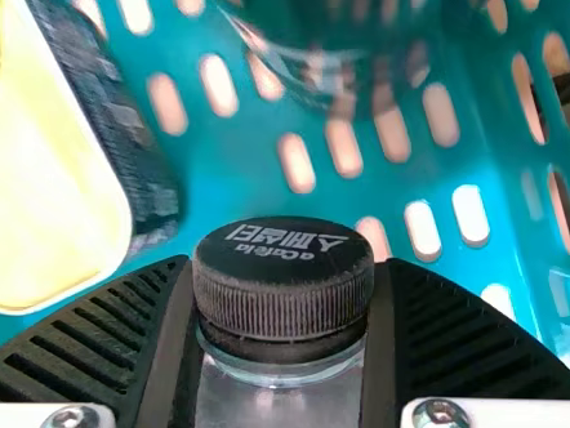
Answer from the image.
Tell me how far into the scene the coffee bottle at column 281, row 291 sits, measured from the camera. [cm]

About 9.6 cm.

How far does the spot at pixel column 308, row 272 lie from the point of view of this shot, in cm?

I'd estimate 10.1 cm.

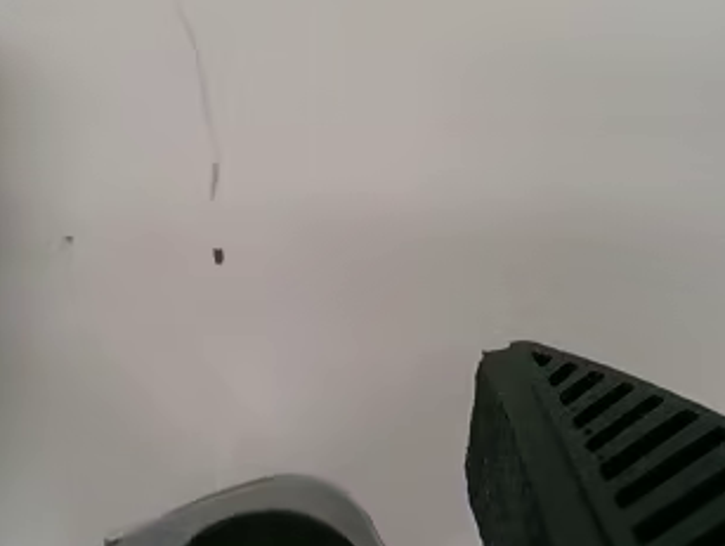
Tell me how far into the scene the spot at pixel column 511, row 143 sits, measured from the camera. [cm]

About 39.3 cm.

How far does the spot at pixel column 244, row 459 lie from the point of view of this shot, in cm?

I'd estimate 32.1 cm.

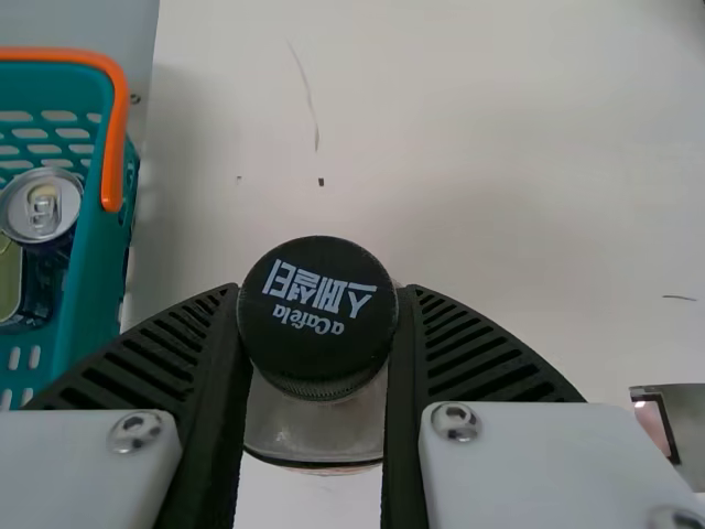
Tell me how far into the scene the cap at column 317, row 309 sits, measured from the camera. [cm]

About 10.5 cm.

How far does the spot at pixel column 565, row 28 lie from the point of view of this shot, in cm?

I'd estimate 36.9 cm.

